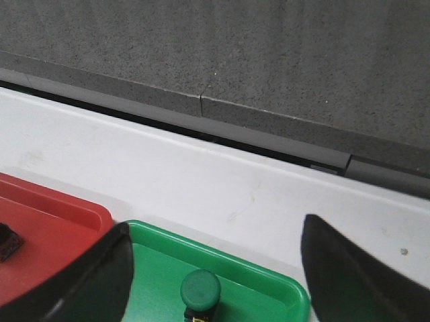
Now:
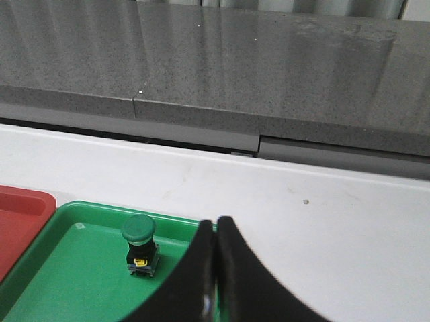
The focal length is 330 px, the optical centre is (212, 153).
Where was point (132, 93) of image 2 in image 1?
[200, 87]
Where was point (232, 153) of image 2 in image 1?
[312, 167]
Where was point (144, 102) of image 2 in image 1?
[213, 101]
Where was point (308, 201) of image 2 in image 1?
[407, 251]
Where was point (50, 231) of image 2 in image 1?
hidden
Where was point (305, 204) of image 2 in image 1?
[403, 255]
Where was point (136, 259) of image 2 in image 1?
[194, 319]
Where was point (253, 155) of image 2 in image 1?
[338, 173]
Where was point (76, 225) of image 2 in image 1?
[132, 245]
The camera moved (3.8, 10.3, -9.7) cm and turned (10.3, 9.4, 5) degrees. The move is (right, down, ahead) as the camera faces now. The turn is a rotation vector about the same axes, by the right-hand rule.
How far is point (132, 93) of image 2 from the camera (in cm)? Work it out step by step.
In image 1: (200, 87)
Lens distortion: small
Corrected for the turn = (200, 87) rotated by (-10.3, -9.4, -5) degrees = (142, 150)
Disparity in y = 150 − 93 = 57 px
Pixels from centre = 150 − 153 = -3 px
Depth = (focal length × move down − pixels from centre × move ahead) / disparity = (330 × 10.3 − (-3) × (-9.7)) / 57 = (3399 − 29.1) / 57 = 3369.9 / 57 = 59.1 cm
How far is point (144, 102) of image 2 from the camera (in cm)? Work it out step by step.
In image 1: (213, 101)
Lens distortion: small
Corrected for the turn = (213, 101) rotated by (-10.3, -9.4, -5) degrees = (157, 163)
Disparity in y = 163 − 102 = 61 px
Pixels from centre = 163 − 153 = 10 px
Depth = (focal length × move down − pixels from centre × move ahead) / disparity = (330 × 10.3 − 10 × (-9.7)) / 61 = (3399 − (-97)) / 61 = 3496 / 61 = 57.3 cm
